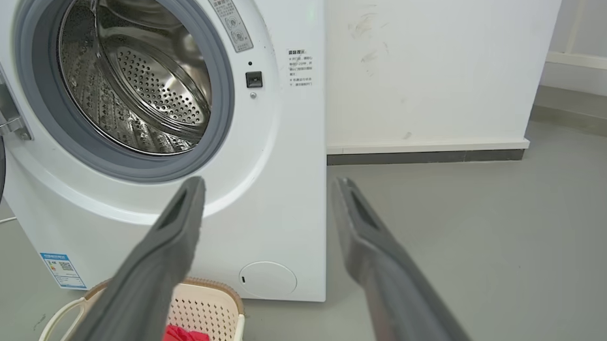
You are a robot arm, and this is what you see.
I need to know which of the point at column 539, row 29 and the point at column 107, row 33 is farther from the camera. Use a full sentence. Of the point at column 539, row 29 and the point at column 107, row 33, the more distant from the viewpoint is the point at column 539, row 29.
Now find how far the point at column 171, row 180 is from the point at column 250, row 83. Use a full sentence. The vector from the point at column 250, row 83 to the point at column 171, row 180 has a length of 22.6 cm.
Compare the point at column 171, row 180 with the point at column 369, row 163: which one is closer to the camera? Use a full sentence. The nearer to the camera, of the point at column 171, row 180 and the point at column 369, row 163, is the point at column 171, row 180.
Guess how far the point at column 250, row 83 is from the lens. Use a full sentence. The point at column 250, row 83 sits 44.5 cm from the camera.
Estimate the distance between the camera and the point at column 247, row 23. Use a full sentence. Relative to the camera, the point at column 247, row 23 sits at a depth of 40.4 cm.
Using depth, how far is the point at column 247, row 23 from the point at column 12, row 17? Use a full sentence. Between the point at column 247, row 23 and the point at column 12, row 17, the distance is 34.6 cm.
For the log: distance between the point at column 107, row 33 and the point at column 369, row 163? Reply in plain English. Straight-line distance, the point at column 107, row 33 to the point at column 369, row 163: 90.5 cm.
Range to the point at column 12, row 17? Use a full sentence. The scene depth at the point at column 12, row 17 is 39.9 cm.
